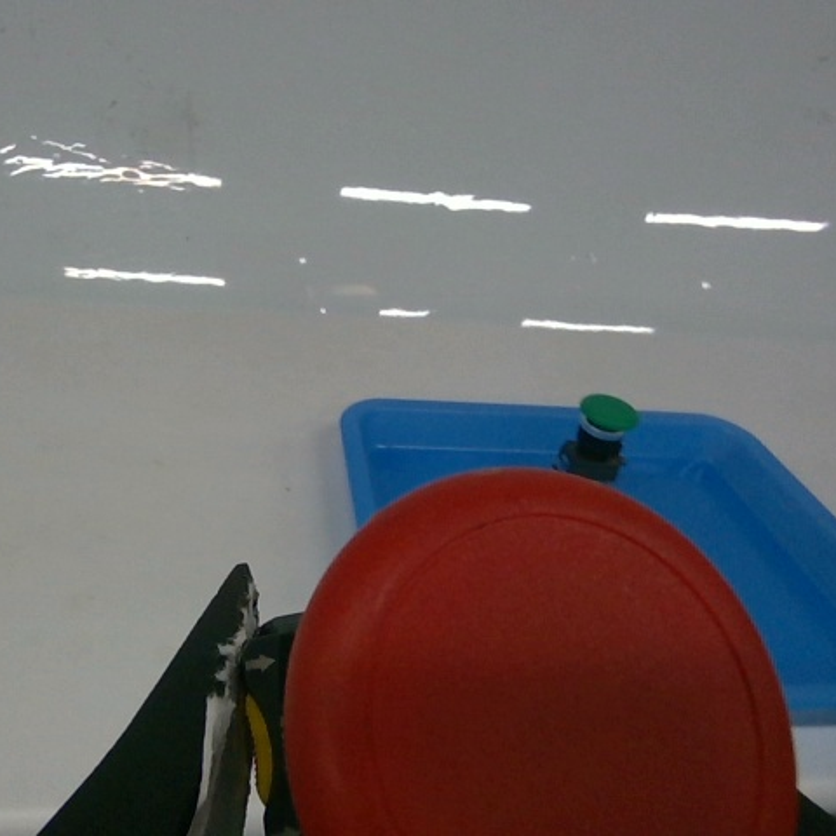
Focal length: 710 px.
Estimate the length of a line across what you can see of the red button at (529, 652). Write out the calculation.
Actual size ≈ 4.4 cm
Edges: (291, 652), (768, 652)
Size in the image = 768 − 291 = 477 px
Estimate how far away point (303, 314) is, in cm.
72.5
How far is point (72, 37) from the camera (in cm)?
63.0
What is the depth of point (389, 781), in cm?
6.1
